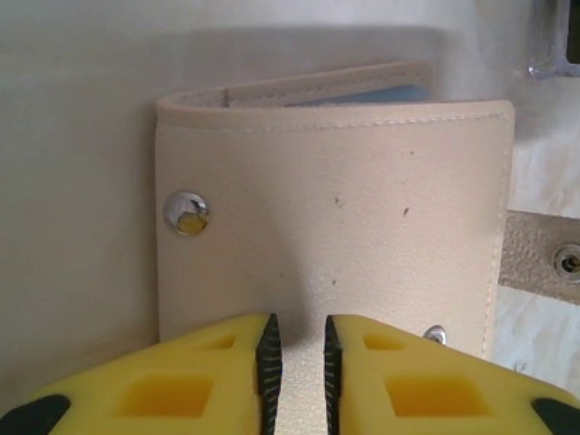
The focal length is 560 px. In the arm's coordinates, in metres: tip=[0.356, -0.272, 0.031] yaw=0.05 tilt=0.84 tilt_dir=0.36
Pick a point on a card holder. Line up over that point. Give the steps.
Card holder: at (331, 201)
Spot straight below the gripper: (297, 339)
Error right in the picture ≈ 0.007 m
Error up in the picture ≈ 0.024 m
Picture right, in the arm's axes = (cos(yaw), sin(yaw)) = (cos(0.05), sin(0.05)) = (0.999, 0.050)
Picture up, in the arm's axes = (-sin(yaw), cos(yaw)) = (-0.050, 0.999)
Move = error right × picture right + error up × picture up = 0.007 × (0.999, 0.050) + 0.024 × (-0.050, 0.999) = (0.006, 0.024) m
Goal = tip + move = (0.356, -0.272) + (0.006, 0.024) = (0.362, -0.248) m
Distance to move = √(0.006² + 0.024²) = 0.025 m
Already lined up (within 0.02 m)? 0.025 ≥ 0.02, so no
